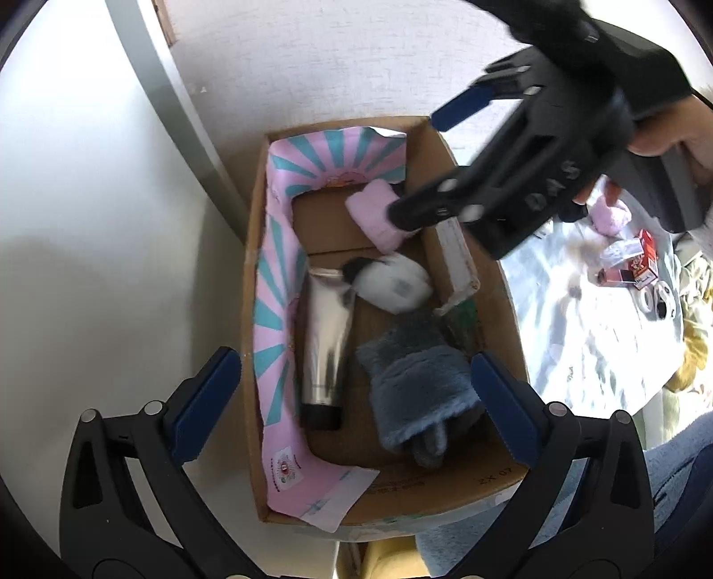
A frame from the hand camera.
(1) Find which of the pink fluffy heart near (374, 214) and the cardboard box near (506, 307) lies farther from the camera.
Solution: The pink fluffy heart.
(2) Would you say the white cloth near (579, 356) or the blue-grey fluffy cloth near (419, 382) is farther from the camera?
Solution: The white cloth.
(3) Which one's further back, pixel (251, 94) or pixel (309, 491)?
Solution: Pixel (251, 94).
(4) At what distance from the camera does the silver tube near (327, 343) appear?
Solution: 235 mm.
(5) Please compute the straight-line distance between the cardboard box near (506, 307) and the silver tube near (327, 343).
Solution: 148 mm.
